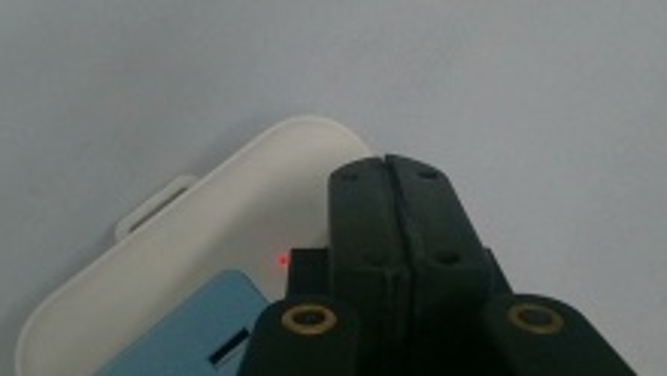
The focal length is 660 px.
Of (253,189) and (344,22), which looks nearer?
(253,189)

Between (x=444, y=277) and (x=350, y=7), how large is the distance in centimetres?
9.8

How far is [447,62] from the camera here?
0.157 metres

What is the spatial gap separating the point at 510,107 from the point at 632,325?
5.6 centimetres

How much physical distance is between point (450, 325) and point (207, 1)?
0.107 meters

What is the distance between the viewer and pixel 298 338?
0.222 feet

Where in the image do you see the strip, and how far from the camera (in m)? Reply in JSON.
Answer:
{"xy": [171, 350], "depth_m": 0.106}

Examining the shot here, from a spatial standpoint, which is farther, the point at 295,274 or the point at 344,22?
the point at 344,22

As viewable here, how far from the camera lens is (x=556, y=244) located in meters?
0.149

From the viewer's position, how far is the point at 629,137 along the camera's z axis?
0.157 meters

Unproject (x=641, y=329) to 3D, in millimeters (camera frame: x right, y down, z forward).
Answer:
(68, 31, 146)

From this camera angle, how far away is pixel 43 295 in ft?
0.440

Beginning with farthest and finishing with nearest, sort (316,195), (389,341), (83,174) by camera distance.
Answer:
(83,174), (316,195), (389,341)

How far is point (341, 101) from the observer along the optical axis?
15.2 centimetres

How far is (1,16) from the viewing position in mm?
148

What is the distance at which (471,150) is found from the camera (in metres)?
0.152

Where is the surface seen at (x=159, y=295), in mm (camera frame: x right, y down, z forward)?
(-29, 18, 108)

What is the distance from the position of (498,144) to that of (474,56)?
2.2cm

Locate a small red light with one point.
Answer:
(280,259)
